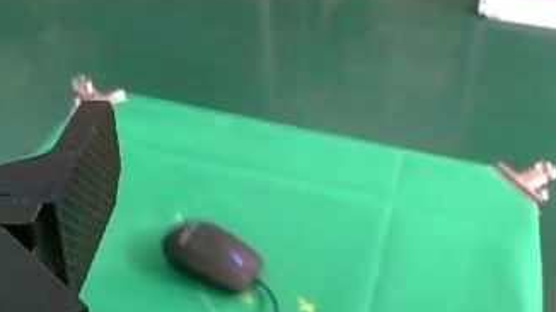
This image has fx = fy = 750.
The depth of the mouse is 70.4 centimetres.
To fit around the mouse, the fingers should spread 5.2 centimetres.
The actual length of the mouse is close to 9.6 centimetres.
